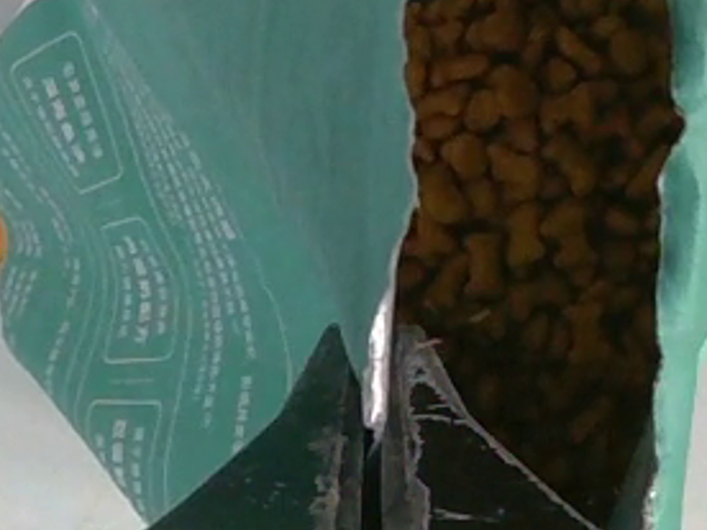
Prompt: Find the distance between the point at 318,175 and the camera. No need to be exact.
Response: Roughly 12 cm

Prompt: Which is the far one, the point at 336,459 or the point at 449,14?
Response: The point at 449,14

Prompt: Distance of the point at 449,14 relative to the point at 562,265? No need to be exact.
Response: Roughly 4 cm

